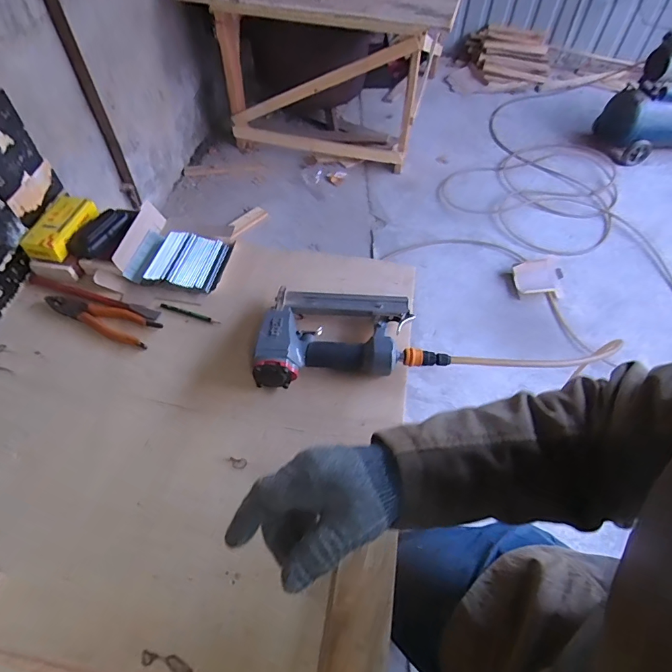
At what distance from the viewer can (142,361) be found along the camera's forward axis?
2.029 ft

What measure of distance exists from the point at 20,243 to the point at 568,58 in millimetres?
2579

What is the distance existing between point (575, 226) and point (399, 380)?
55.40 inches

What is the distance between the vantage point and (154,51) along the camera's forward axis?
58.10 inches

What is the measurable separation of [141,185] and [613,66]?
2.389 metres

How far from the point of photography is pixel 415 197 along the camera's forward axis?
1787 mm

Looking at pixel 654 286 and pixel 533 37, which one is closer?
pixel 654 286

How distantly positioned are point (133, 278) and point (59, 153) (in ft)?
2.360

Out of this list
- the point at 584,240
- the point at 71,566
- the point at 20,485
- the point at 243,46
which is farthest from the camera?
the point at 243,46

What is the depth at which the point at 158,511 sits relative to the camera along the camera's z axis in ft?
1.669

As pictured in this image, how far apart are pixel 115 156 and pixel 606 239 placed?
5.758ft

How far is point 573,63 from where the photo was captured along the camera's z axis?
218.3 centimetres

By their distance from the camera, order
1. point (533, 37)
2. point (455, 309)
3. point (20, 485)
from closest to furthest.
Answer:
point (20, 485) < point (455, 309) < point (533, 37)

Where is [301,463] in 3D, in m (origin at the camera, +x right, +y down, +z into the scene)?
(-0.027, 0.099, 0.336)

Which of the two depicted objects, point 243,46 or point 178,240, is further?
point 243,46

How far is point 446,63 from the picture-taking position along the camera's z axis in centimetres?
221.7

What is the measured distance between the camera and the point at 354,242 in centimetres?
168.7

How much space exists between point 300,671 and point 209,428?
0.936 feet

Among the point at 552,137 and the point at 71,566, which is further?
the point at 552,137

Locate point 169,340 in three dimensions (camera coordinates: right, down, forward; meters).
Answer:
(-0.249, 0.006, 0.644)

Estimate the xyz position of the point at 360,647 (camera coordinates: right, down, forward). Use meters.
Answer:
(0.024, 0.305, 0.420)

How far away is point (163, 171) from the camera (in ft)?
5.508

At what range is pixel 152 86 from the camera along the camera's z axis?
4.889 feet
